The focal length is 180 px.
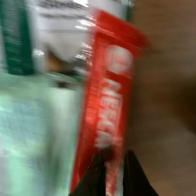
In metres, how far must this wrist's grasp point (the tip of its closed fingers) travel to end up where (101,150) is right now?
0.009

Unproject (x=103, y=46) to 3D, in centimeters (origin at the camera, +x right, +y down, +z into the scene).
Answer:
(0.3, -2.8, 9.5)

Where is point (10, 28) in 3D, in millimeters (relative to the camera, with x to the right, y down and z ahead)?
(-56, -45, 118)

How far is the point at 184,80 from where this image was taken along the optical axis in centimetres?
14.4

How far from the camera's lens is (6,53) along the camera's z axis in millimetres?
122

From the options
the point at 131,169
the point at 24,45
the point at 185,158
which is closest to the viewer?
the point at 131,169

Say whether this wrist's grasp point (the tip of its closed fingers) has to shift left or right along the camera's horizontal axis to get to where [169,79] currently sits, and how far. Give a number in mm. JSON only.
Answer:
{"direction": "right", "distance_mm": 51}

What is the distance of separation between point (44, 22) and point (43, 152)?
9.2cm

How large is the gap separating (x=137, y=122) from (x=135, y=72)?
0.043 metres

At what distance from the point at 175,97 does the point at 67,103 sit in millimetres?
91

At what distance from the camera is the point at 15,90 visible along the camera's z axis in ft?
0.406

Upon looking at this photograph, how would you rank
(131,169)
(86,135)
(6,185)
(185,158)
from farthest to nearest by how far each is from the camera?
(185,158) > (6,185) > (86,135) > (131,169)

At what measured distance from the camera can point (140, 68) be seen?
0.137 metres

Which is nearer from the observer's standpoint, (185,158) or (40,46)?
(40,46)

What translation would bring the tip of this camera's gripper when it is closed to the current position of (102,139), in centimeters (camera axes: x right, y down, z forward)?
(-0.6, -1.1, 0.2)

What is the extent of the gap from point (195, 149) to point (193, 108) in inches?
1.76

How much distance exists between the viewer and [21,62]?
0.124 meters

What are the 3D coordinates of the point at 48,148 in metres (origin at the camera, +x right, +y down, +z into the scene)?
(-0.036, 0.038, 0.136)

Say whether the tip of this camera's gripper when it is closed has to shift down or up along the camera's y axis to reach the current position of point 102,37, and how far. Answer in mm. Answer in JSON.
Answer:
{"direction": "up", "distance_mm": 66}

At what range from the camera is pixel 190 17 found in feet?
0.429

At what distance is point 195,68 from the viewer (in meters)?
0.142

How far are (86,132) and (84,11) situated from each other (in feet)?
0.264

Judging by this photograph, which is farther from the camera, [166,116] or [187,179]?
[187,179]

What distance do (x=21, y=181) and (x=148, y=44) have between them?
0.143 m

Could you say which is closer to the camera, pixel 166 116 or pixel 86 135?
pixel 86 135

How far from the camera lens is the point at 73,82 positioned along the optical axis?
0.127m

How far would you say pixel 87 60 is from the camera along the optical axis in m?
0.127
